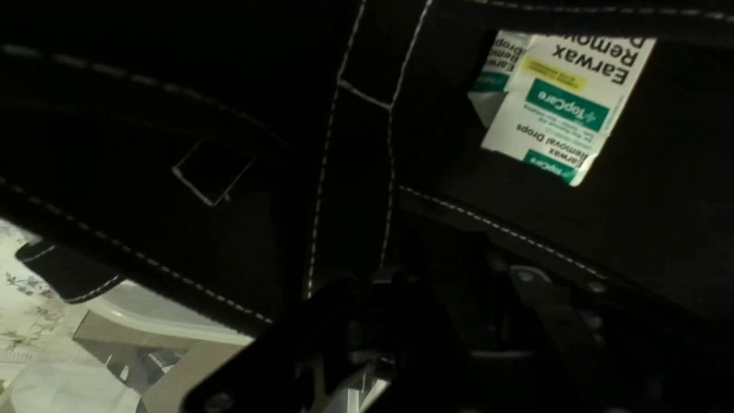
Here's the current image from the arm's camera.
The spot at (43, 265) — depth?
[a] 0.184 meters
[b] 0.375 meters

a

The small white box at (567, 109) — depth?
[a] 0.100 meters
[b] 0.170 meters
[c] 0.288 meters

b

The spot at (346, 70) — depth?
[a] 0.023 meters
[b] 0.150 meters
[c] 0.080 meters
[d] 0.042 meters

b

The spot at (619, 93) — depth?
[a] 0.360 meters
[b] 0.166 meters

b

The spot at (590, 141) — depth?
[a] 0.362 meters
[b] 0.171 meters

b

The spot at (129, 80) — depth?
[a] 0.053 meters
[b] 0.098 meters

b

